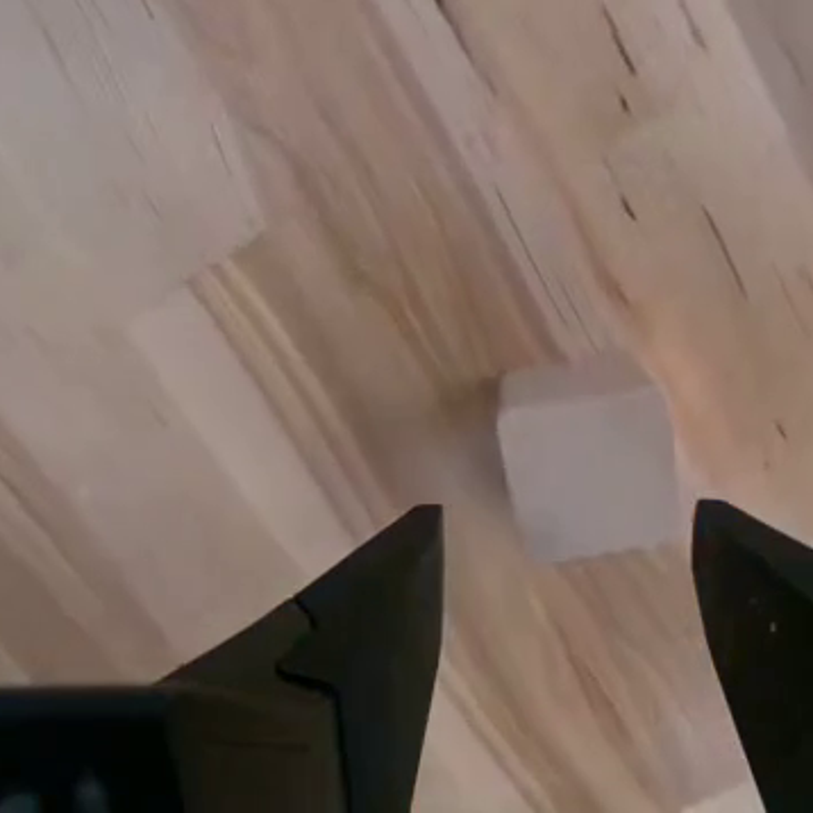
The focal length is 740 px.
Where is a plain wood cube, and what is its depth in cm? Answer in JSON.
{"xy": [587, 457], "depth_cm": 12.6}
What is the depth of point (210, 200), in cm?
14.5
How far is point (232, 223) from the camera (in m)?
0.146
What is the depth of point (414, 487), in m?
0.161
